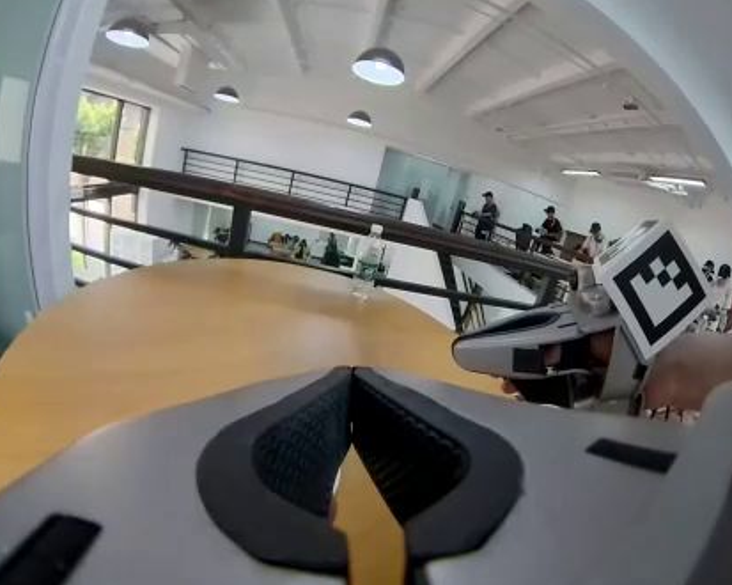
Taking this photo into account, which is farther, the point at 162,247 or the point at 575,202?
the point at 575,202

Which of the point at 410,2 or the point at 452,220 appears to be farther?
the point at 452,220

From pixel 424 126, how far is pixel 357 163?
1801 mm

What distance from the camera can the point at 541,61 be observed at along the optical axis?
2799 millimetres

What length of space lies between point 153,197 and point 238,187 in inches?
231.71

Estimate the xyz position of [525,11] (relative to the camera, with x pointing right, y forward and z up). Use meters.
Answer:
(2.029, 1.841, 3.209)

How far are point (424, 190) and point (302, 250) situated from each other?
10.216ft

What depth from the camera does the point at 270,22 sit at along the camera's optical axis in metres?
2.838

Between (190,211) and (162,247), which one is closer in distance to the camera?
(162,247)

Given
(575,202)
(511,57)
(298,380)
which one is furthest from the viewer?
(575,202)

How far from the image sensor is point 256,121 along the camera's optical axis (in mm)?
4836

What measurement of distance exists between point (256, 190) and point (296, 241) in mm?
4814

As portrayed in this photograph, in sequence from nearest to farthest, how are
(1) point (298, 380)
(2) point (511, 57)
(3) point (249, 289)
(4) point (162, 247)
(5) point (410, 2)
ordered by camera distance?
(1) point (298, 380)
(3) point (249, 289)
(5) point (410, 2)
(2) point (511, 57)
(4) point (162, 247)

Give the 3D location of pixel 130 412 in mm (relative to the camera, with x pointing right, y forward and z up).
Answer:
(-316, 291, -182)

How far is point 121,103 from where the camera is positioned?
3145 millimetres

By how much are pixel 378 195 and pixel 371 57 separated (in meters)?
3.906

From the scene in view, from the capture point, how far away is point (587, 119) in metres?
3.742

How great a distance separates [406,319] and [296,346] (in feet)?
1.157

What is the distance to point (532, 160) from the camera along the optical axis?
5717 millimetres

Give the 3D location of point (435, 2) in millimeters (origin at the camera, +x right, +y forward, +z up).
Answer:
(1005, 2200, 3722)

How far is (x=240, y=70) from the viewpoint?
168.77 inches

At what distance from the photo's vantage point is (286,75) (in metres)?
4.476

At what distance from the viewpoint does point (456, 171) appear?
5.727 metres
